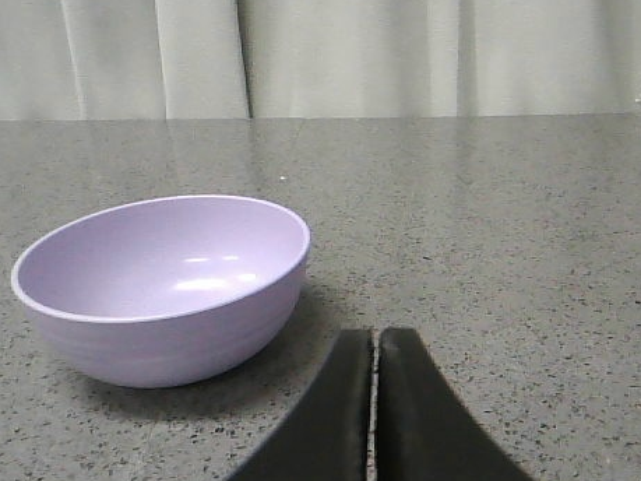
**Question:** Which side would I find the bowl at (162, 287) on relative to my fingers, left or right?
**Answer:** The answer is left.

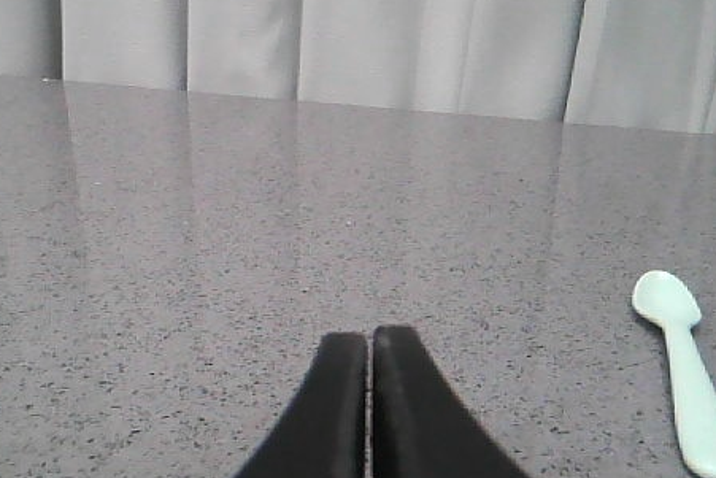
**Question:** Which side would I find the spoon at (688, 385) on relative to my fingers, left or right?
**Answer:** The answer is right.

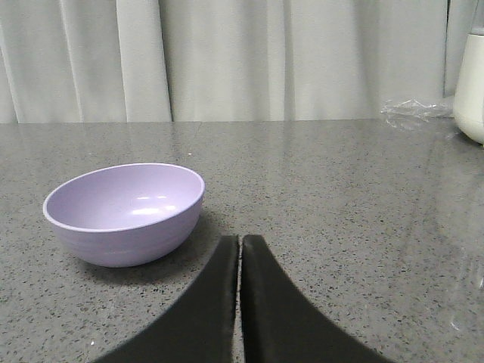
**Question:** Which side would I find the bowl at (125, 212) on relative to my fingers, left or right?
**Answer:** The answer is left.

